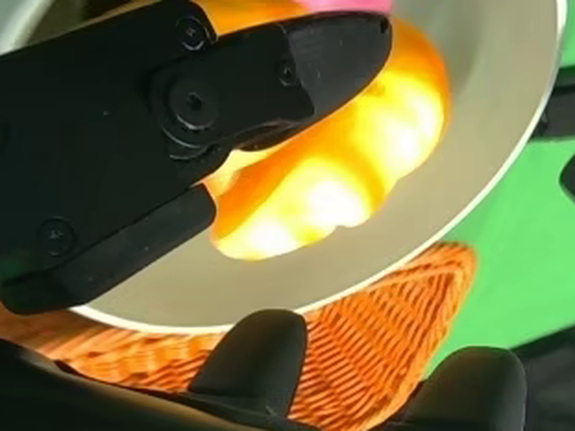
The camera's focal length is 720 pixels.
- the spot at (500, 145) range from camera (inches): 11.8
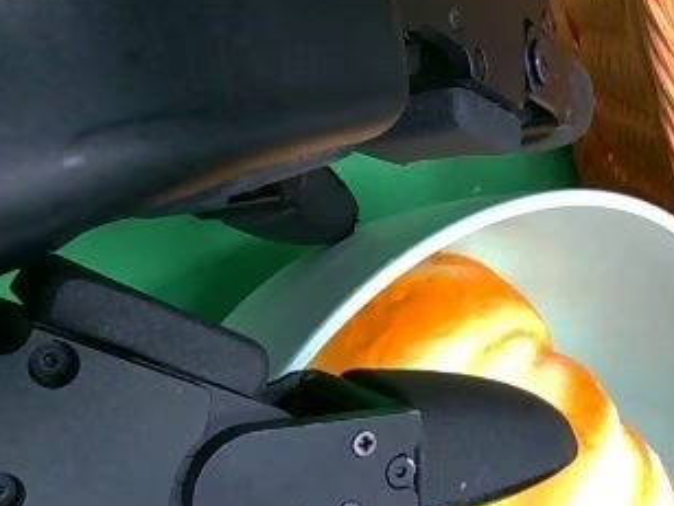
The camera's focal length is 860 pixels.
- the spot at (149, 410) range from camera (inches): 3.7
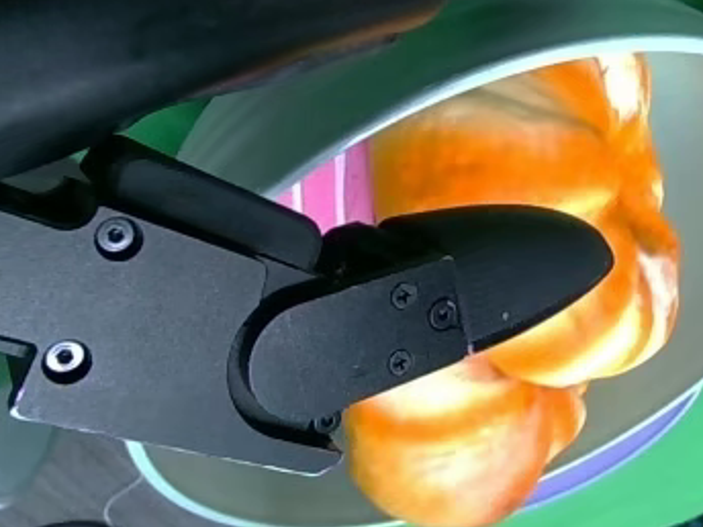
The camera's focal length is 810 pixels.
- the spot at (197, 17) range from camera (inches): 3.0
